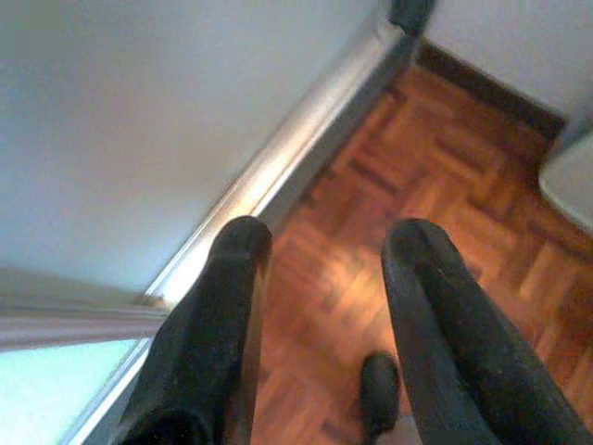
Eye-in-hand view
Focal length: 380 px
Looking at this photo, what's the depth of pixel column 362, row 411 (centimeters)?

approx. 62.9 cm

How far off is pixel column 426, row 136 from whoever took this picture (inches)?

approx. 31.2 in

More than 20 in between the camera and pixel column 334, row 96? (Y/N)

Y

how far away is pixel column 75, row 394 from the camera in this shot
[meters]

approx. 0.588 m

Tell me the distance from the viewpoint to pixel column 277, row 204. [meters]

approx. 0.738 m

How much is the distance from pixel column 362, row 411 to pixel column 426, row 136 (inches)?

approx. 21.5 in

